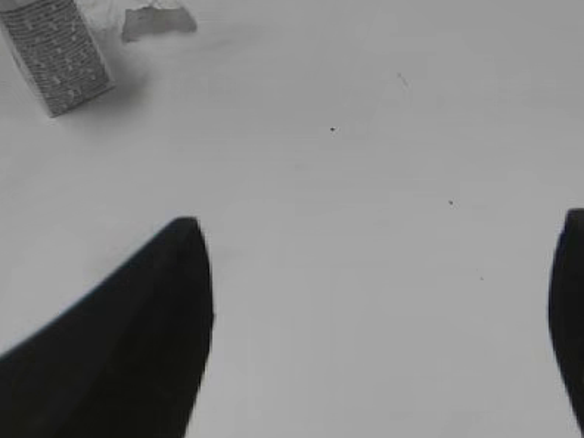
Q1. Tell me the distance between the camera and the carton at column 49, row 33. A rough figure will do.
A1. About 372 mm

Q2. Sideways, where's the carton at column 49, row 33 compared to the fingertips? A rough figure will do.
A2. 167 mm to the left

